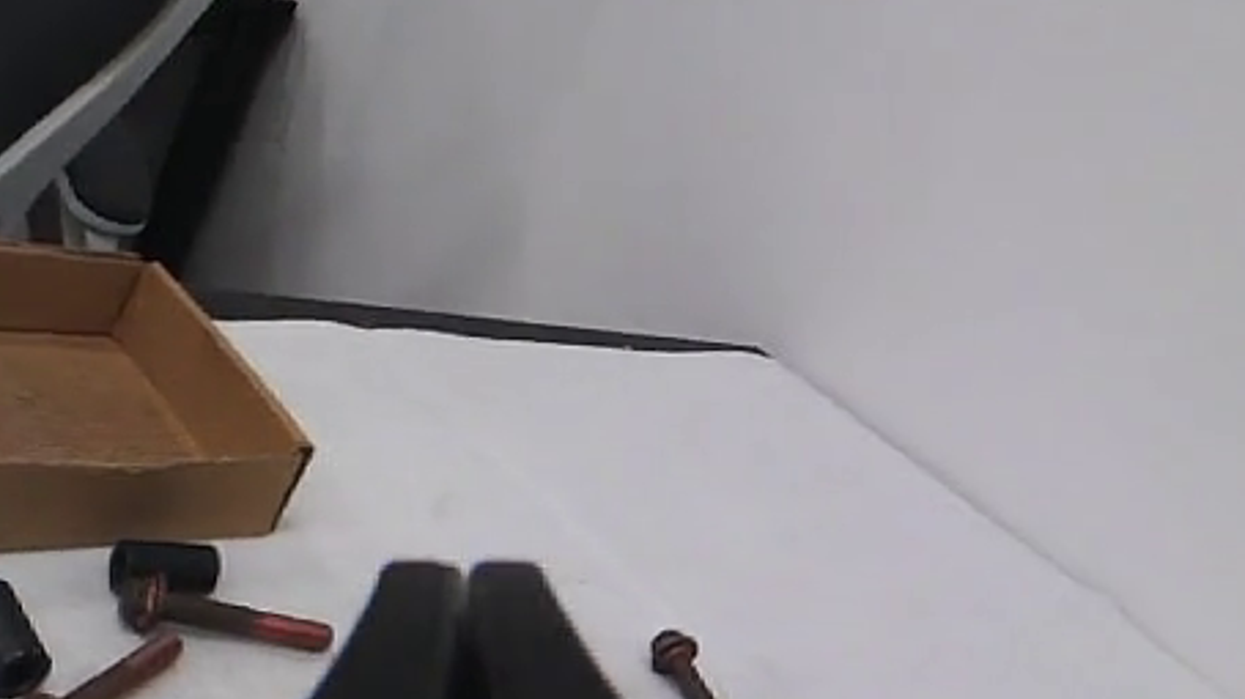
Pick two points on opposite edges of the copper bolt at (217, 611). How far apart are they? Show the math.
Real size ≈ 7.5 cm
Edge pixels: (119, 600), (331, 625)
Size in the image = √((331 - 119)² + (625 - 600)²) = 213 px
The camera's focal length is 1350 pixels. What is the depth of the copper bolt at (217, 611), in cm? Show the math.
Depth = focal length × real size / size in the image = 1350 × 7.5 / 213 = 47.5 cm
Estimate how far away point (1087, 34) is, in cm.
84.2
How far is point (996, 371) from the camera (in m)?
0.883
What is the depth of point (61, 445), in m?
0.519
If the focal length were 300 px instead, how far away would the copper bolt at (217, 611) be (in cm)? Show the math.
Depth = focal length × real size / size in the image = 300 × 7.5 / 213 = 10.6 cm
